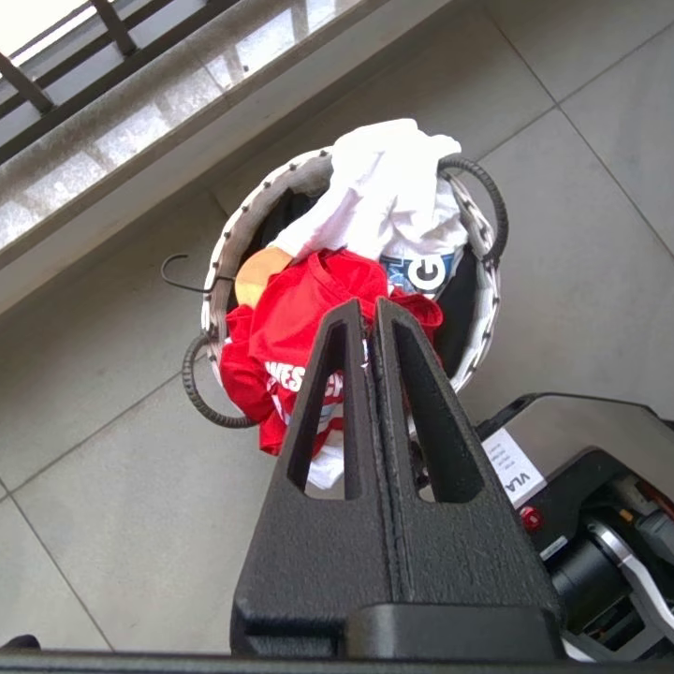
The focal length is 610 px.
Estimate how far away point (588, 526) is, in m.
0.881
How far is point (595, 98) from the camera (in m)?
1.114
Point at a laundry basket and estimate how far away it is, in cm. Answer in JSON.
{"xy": [300, 176], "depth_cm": 79.8}
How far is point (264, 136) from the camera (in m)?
1.092
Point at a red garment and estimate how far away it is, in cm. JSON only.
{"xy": [334, 277], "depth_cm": 73.2}
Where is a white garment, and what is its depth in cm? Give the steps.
Location: (384, 213)
Edge pixels: (331, 178), (464, 243)
Apparent size = sqrt((464 - 331)**2 + (243 - 178)**2) = 148 px
Real size ~ 18.3 cm
Distance from the camera = focal length * real size / apparent size = 610 * 18.3 / 148 = 75.4 cm
